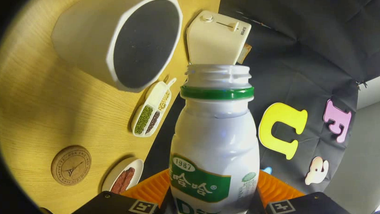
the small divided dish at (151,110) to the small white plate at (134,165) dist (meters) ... 0.226
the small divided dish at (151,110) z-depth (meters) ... 0.456
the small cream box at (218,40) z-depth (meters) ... 0.462
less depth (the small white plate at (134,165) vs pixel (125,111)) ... pixel (125,111)
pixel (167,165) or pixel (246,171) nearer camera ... pixel (246,171)
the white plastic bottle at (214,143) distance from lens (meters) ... 0.074
